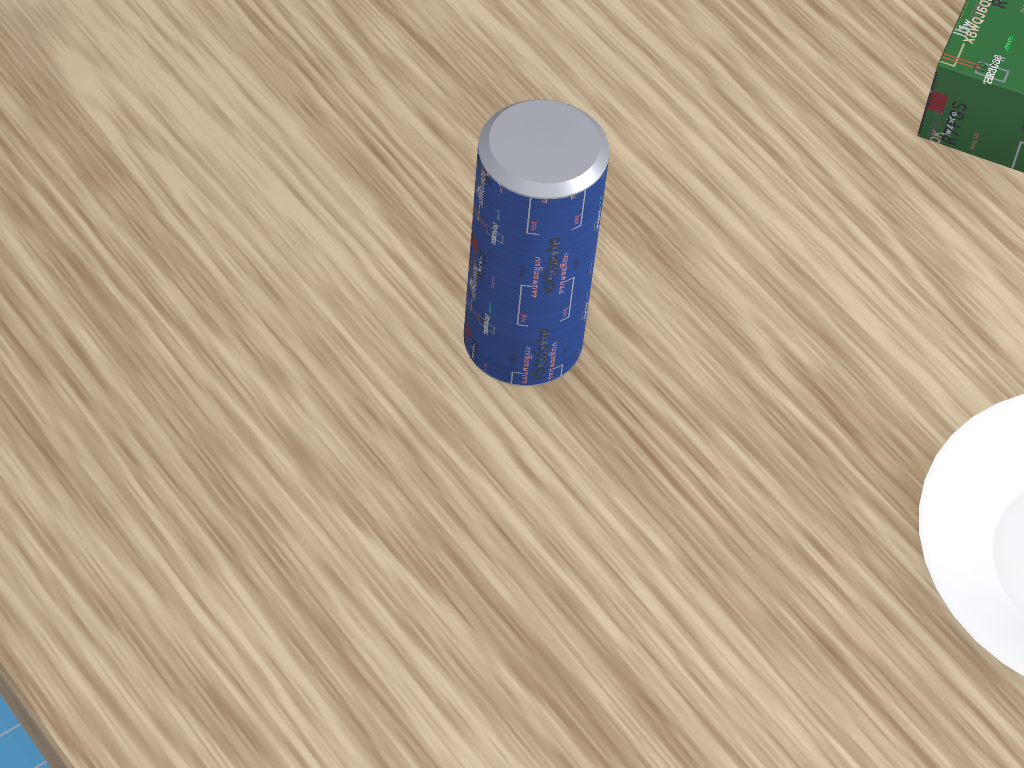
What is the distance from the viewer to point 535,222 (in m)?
0.999

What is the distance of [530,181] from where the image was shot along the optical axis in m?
0.986

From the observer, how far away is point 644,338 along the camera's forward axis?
1112mm

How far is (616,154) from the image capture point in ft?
3.861

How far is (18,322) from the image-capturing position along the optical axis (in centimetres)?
109.6

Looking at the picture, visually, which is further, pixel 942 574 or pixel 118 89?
pixel 118 89

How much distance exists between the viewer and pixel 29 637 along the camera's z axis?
1.002m

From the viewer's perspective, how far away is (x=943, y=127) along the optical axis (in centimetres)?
118.4

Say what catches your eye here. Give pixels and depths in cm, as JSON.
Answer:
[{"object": "can", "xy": [533, 240], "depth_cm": 100.8}]

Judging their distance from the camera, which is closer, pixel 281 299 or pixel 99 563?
pixel 99 563

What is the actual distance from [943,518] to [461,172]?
28.3cm

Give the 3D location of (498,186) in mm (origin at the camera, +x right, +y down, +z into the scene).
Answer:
(-5, -79, 992)

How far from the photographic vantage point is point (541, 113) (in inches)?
39.67

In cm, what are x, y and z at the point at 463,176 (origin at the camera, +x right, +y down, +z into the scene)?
(-2.3, -9.7, 116.3)

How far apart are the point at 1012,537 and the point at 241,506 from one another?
12.86 inches

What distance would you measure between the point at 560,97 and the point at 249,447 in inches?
9.89

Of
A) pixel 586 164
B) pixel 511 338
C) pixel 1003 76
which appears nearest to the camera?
pixel 586 164

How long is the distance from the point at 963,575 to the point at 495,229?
0.792ft
